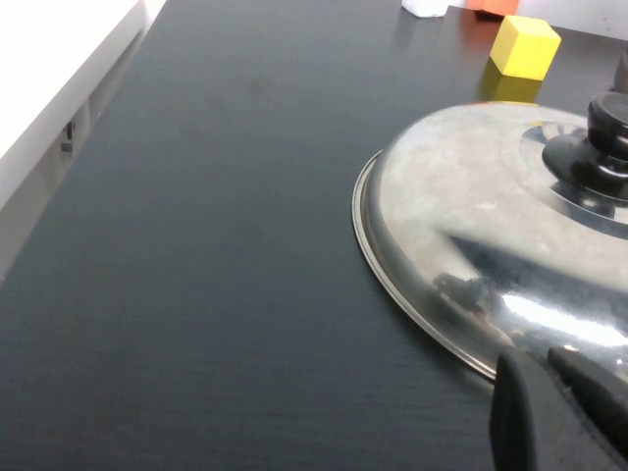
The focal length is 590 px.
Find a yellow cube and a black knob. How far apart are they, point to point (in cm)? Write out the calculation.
Yellow cube: at (526, 44), depth ≈ 47.4 cm
Black knob: at (606, 120), depth ≈ 25.7 cm
Gap across the image ≈ 11.4 cm
Depth gap = 47.4 − 25.7 = 21.7 cm
Total distance = √(gap across the image² + depth gap²) = √(11.4² + 21.7²) = 24.5 cm
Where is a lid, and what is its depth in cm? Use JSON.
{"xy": [492, 210], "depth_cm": 25.4}
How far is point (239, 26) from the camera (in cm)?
47.4
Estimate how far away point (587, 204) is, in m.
0.256
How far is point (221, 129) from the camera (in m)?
0.345
